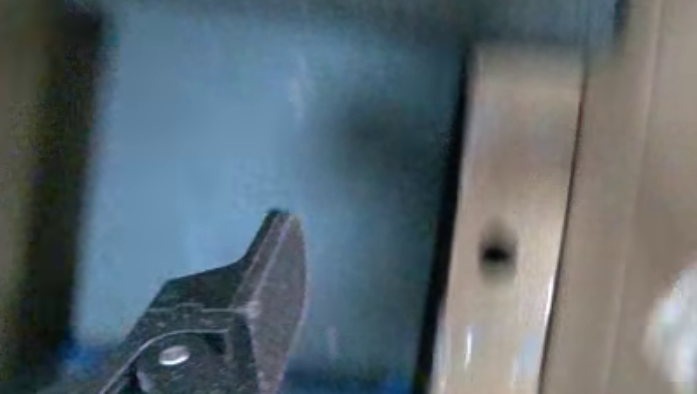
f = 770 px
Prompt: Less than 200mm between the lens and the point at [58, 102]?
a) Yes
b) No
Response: b) No

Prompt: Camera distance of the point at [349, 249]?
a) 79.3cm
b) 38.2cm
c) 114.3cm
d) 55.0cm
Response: b) 38.2cm

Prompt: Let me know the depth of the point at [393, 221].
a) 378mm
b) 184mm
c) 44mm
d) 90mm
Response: a) 378mm

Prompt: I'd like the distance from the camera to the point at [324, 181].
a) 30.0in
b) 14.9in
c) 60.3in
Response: b) 14.9in

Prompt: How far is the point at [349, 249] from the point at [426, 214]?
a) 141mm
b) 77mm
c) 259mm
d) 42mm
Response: d) 42mm

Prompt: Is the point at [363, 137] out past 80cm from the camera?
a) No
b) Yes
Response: a) No

